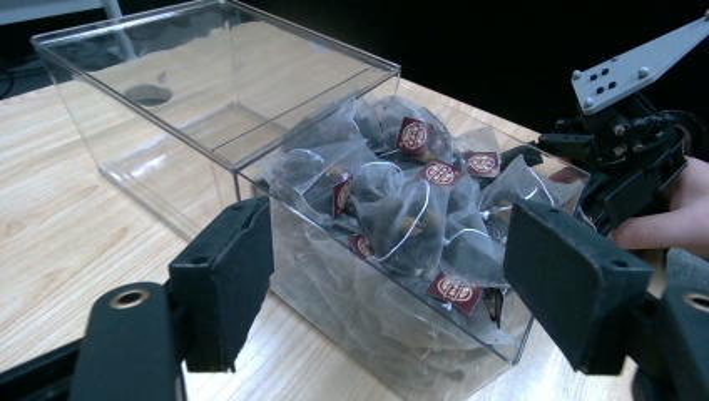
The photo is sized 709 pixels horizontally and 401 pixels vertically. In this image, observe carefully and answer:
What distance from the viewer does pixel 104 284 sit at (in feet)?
0.77

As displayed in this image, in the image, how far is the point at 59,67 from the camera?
8.95 inches

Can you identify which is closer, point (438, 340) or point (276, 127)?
point (438, 340)

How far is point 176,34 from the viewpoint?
300 mm

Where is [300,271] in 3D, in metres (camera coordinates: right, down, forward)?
(-0.030, 0.039, 0.200)

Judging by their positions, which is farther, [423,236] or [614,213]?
[614,213]

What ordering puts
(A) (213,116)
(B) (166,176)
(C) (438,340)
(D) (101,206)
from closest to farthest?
(C) (438,340) → (B) (166,176) → (D) (101,206) → (A) (213,116)

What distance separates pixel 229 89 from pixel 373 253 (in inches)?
11.32

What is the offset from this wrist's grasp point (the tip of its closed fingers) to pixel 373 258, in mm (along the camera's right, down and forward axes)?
(-1, 19, 52)

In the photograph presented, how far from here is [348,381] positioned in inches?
8.30

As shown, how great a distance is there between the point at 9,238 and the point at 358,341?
0.25 metres

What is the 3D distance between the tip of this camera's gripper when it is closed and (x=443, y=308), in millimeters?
58

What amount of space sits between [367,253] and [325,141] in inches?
2.67

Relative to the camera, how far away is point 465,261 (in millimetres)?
168

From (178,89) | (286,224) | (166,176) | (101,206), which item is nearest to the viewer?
(286,224)

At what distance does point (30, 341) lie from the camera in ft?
0.68

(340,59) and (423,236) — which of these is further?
(340,59)

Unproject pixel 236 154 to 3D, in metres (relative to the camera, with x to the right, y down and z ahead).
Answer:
(-0.058, -0.023, 0.179)

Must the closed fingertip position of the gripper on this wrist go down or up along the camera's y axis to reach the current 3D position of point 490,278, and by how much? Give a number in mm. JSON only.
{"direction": "down", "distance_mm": 27}

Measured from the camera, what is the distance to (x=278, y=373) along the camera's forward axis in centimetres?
20.9

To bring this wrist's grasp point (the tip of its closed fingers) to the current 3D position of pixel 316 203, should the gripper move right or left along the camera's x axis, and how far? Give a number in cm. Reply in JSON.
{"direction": "left", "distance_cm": 2.8}

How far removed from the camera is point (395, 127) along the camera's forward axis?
0.762 feet

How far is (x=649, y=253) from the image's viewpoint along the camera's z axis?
12.09 inches

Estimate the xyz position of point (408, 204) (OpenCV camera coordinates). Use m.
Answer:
(0.025, 0.002, 0.169)

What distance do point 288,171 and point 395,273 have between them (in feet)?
0.23

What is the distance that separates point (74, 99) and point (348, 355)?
24.7cm

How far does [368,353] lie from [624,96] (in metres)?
0.23
